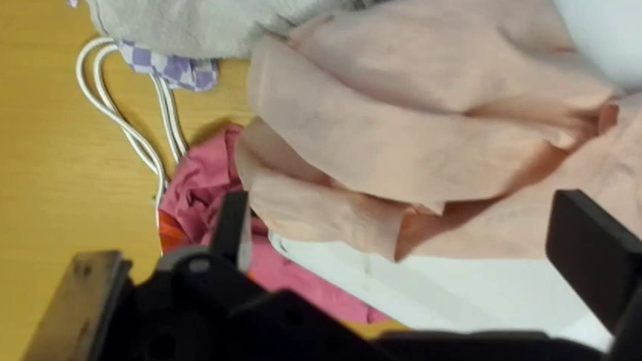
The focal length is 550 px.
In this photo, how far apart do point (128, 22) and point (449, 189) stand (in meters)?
0.242

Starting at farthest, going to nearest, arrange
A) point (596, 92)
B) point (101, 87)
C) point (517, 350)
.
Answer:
point (101, 87), point (596, 92), point (517, 350)

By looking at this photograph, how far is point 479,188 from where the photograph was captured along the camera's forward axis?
318 millimetres

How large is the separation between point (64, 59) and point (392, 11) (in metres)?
0.317

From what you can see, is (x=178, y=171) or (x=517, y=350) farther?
(x=178, y=171)

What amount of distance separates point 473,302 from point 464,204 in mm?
101

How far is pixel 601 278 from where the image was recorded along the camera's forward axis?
12.9cm

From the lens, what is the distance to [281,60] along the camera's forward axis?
335 millimetres

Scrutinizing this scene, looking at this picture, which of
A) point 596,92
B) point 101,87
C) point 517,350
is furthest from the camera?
point 101,87

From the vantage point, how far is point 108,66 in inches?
18.75

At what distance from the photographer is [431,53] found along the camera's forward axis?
0.985 feet

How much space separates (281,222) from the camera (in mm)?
349

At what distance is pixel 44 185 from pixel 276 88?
0.323 m

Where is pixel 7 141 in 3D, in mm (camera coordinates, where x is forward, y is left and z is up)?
(514, 298, 37)

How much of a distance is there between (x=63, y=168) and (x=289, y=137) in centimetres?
30.0

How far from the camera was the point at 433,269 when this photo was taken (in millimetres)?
382

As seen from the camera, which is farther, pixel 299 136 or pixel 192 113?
pixel 192 113

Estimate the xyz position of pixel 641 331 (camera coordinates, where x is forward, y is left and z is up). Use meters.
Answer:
(0.087, -0.049, -0.023)

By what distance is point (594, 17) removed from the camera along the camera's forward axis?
0.300m

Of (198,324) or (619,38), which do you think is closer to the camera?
(198,324)

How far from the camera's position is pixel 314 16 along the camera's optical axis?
1.131 feet

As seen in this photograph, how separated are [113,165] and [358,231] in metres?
0.303

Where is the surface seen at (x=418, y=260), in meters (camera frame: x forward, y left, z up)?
(0.379, -0.065, -0.054)
